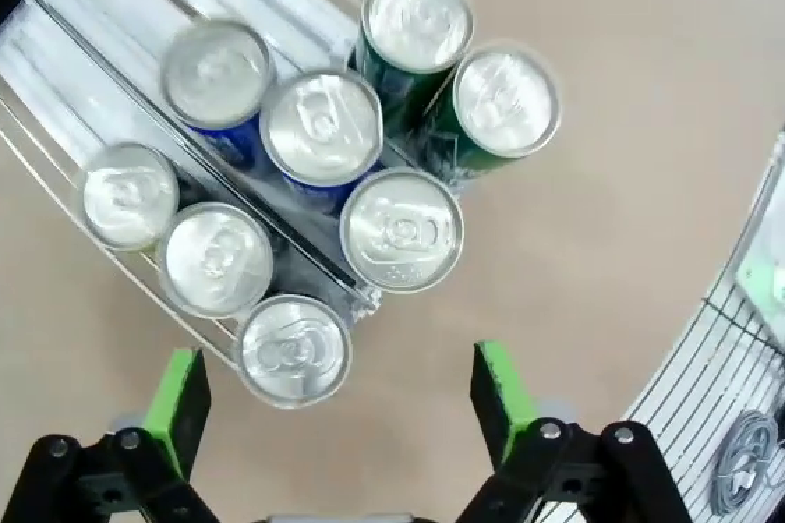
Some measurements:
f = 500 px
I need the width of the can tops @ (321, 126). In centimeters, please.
5.1
